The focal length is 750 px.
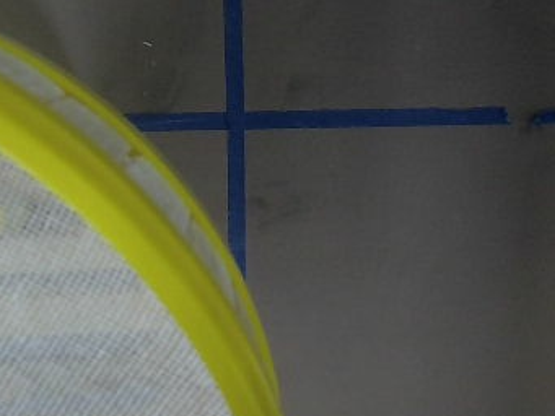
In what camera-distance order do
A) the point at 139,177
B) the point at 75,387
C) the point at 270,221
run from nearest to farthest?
the point at 139,177, the point at 75,387, the point at 270,221

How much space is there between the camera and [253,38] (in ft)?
1.372

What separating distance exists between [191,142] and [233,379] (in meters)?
0.317

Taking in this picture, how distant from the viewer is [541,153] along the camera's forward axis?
0.441m

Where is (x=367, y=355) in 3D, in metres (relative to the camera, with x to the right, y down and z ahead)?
(0.054, 0.090, 0.457)

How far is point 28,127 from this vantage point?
106 mm

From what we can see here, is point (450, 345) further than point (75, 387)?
Yes

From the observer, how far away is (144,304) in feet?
0.472

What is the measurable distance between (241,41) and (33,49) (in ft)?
0.375

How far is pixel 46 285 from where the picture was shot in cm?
14.4

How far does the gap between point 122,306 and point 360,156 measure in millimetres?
304

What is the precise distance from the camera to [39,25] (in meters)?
0.408

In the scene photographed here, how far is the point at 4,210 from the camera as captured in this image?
0.139m

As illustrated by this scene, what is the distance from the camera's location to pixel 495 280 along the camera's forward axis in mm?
454

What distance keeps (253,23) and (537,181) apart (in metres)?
0.186

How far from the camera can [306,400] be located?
459 millimetres

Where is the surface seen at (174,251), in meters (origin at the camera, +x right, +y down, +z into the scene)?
(-0.016, 0.007, 0.114)

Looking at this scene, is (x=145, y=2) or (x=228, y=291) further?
(x=145, y=2)

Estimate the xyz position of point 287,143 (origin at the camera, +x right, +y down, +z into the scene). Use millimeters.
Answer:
(5, -36, 430)

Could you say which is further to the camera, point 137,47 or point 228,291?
point 137,47

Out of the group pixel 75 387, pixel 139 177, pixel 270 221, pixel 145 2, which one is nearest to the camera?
pixel 139 177

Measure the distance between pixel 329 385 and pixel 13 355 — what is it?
1.090 ft

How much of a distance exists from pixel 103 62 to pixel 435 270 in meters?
0.225
